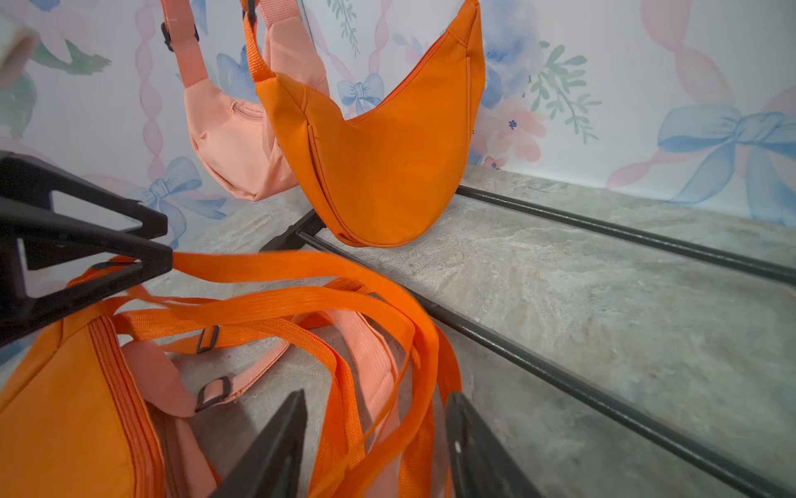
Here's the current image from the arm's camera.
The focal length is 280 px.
Query: How much more forward travel do the fingers need to be level with the orange crescent bag at [377, 167] in cm? Reply in plain English.
Result: The orange crescent bag at [377, 167]: 25.1 cm.
Query: Need the vertical delta between the gripper's pointing axis and the orange crescent bag at [377, 167] in end-effector coordinates. Answer in cm. Reply in plain English.
Result: Shift 2.6 cm up to line up.
Query: Work out how far left or right the orange crescent bag at [377, 167] is from the claw. Answer in cm. Reply in plain English.
Result: Close to 0.6 cm left.
